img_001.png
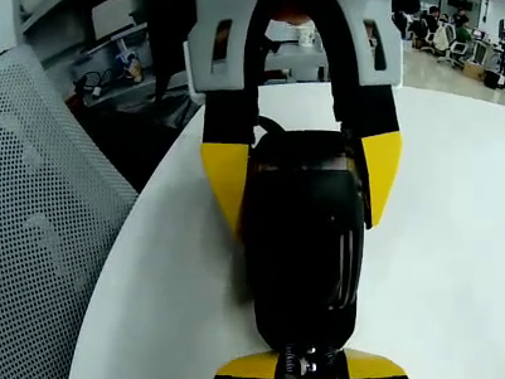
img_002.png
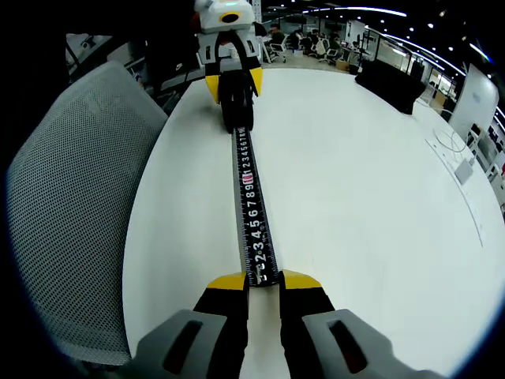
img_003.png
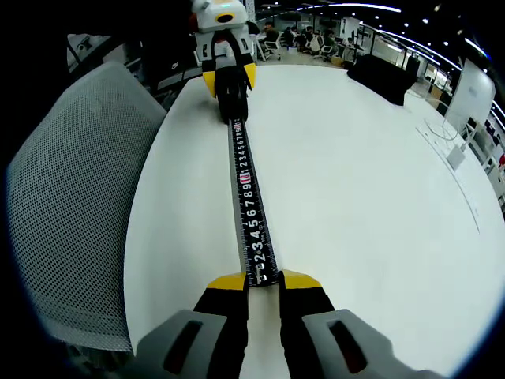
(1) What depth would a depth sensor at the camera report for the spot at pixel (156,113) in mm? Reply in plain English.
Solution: Close to 293 mm.
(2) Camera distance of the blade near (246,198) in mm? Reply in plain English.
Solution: Looks like 154 mm.
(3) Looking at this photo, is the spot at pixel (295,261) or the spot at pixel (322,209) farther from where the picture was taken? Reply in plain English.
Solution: I think the spot at pixel (322,209).
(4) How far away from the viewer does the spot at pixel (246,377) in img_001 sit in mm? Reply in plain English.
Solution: I'd say 71 mm.
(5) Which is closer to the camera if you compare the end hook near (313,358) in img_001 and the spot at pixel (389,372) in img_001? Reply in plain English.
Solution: It's the spot at pixel (389,372) in img_001.
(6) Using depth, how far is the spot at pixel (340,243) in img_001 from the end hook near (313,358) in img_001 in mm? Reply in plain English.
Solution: Roughly 58 mm in a straight line.
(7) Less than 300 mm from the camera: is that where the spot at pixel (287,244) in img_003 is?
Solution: Yes
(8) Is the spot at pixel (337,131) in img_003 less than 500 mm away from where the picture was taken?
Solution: Yes
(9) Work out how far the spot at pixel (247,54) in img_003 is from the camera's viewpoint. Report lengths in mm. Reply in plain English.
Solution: Roughly 210 mm.
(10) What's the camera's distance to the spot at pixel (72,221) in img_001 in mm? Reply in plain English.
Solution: That's 191 mm.
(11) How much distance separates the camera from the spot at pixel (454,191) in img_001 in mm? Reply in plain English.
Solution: Approximately 180 mm.
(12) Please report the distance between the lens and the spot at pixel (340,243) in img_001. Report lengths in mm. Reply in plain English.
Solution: The depth is 79 mm.
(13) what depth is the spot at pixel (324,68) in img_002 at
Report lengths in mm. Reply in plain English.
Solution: Looks like 3002 mm.
